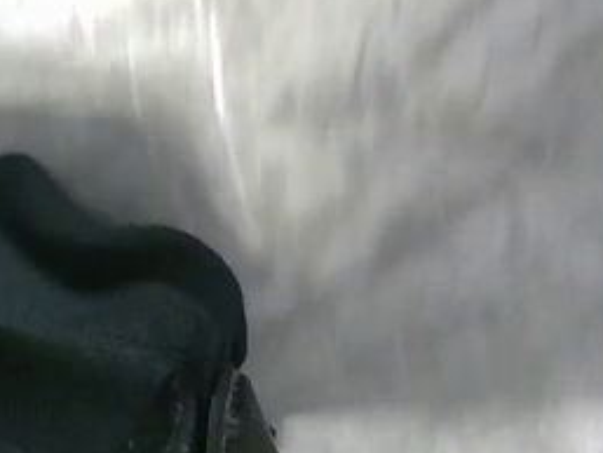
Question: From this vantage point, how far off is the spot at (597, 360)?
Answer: About 14.4 centimetres.

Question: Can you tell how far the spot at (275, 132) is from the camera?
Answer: About 13.1 centimetres.

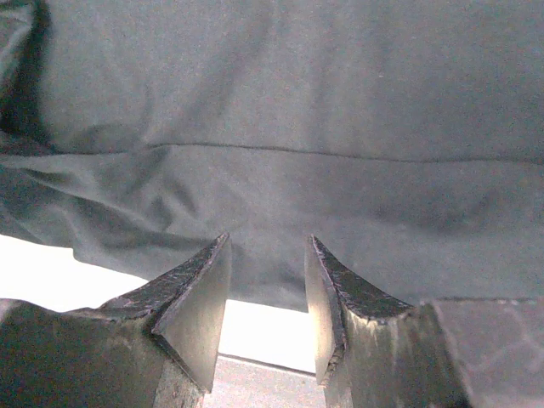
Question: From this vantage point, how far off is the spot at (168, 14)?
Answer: About 17.5 centimetres.

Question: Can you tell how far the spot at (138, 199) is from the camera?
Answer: About 22.8 centimetres.

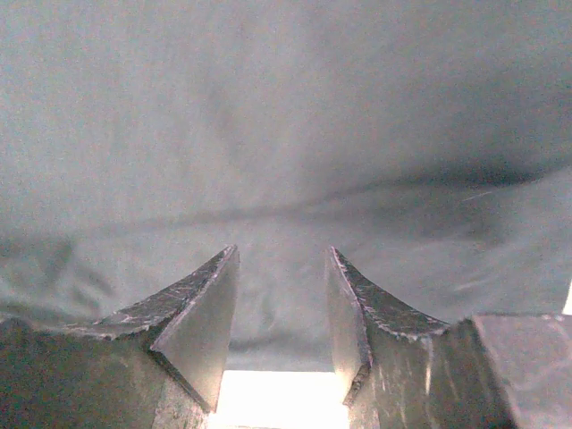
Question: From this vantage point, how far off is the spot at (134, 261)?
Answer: About 22.4 centimetres.

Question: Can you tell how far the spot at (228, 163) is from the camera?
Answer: About 19.2 centimetres.

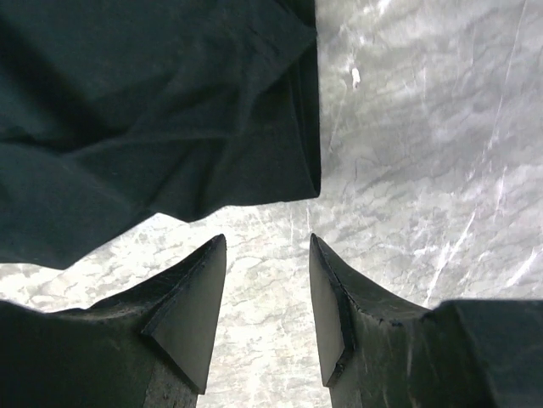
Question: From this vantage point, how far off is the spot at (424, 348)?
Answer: About 3.9 centimetres.

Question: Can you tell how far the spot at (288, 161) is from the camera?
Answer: About 17.7 centimetres.

